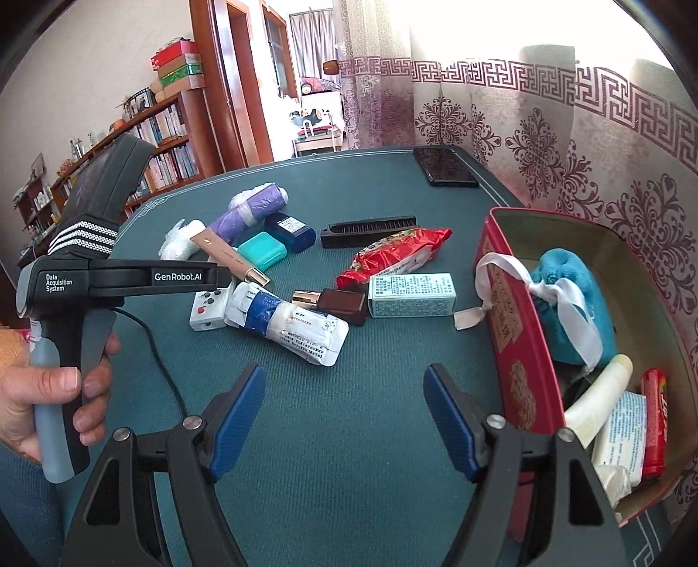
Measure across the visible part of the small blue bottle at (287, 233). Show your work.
True size ≈ 3.0 cm
Edges: (282, 243), (296, 219)
Size in pixels = √((296 − 282)² + (243 − 219)²) = 28 px
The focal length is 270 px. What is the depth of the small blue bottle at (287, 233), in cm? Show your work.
Distance from the camera = focal length × true size ÷ size in pixels = 270 × 3.0 ÷ 28 = 28.9 cm
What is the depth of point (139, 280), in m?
0.11
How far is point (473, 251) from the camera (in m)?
0.25
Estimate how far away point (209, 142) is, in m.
1.20
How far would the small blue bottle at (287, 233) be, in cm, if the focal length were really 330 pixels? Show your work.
Distance from the camera = focal length × true size ÷ size in pixels = 330 × 3.0 ÷ 28 = 35.4 cm
